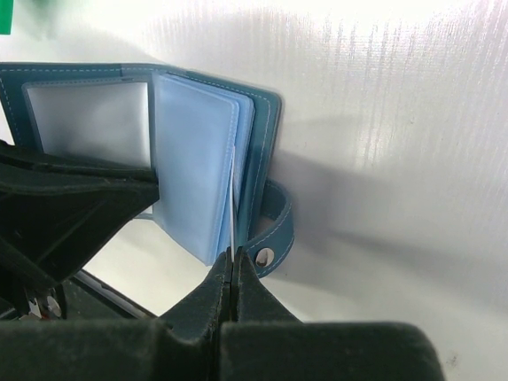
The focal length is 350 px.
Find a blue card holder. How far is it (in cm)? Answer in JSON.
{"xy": [175, 121], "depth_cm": 18.7}
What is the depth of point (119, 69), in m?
0.18
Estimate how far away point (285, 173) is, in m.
0.17
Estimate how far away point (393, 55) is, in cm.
12.5
